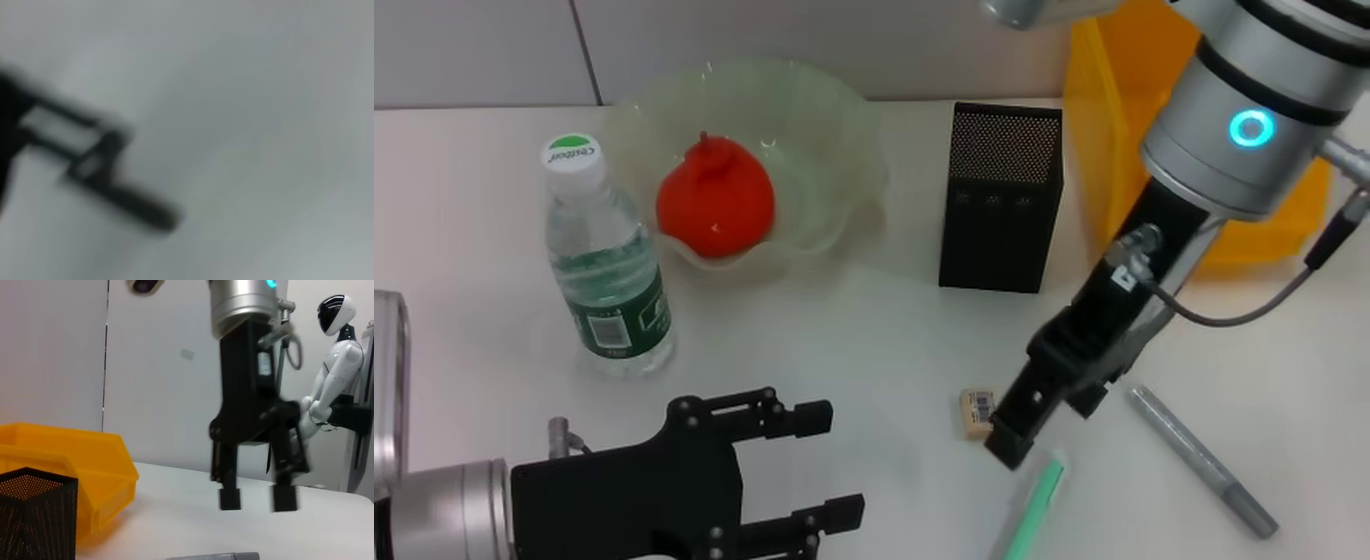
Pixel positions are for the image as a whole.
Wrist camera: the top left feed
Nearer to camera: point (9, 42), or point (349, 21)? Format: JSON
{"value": "point (349, 21)"}
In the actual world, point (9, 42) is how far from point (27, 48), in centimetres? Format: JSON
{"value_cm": 1.1}
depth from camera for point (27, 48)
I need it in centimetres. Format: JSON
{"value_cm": 39.6}
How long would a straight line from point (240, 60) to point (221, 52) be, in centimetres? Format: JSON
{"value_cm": 1.0}
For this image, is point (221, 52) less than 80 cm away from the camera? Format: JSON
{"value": true}
